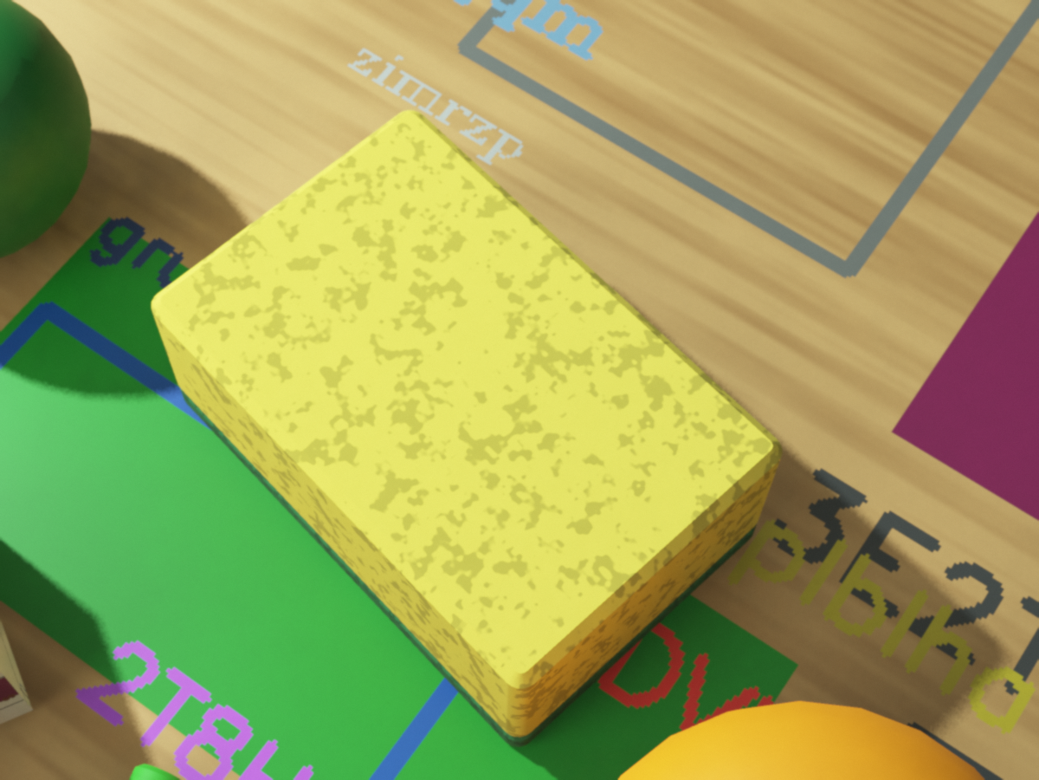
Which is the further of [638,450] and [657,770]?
[638,450]

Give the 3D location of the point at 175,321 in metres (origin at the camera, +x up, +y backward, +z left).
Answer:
(0.012, -0.321, 0.063)

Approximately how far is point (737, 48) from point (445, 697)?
0.164m

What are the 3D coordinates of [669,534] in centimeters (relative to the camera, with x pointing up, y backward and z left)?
(-2.5, -30.3, -2.6)

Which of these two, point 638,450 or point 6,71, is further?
point 6,71

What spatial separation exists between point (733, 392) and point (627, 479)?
6.1 centimetres

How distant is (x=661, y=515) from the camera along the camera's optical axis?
12.01 inches

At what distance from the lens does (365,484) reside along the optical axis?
0.307 meters

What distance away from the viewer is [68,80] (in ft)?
1.135

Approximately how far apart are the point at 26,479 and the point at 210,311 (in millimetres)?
60

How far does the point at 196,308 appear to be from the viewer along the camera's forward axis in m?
0.322

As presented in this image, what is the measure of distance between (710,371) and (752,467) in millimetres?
56

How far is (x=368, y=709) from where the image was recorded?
0.330 m

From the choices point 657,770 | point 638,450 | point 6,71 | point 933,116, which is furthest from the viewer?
point 933,116

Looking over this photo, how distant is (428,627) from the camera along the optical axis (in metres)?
0.314

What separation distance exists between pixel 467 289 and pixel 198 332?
50 mm

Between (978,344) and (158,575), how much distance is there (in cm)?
17.4

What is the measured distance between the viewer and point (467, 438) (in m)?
0.311

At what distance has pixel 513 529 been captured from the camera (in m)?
0.303

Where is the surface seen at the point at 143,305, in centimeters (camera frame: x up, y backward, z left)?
(1.8, -36.8, 7.9)

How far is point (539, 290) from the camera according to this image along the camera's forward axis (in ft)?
1.064

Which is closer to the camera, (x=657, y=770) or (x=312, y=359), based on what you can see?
(x=657, y=770)

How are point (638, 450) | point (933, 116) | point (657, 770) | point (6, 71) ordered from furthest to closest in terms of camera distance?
1. point (933, 116)
2. point (6, 71)
3. point (638, 450)
4. point (657, 770)
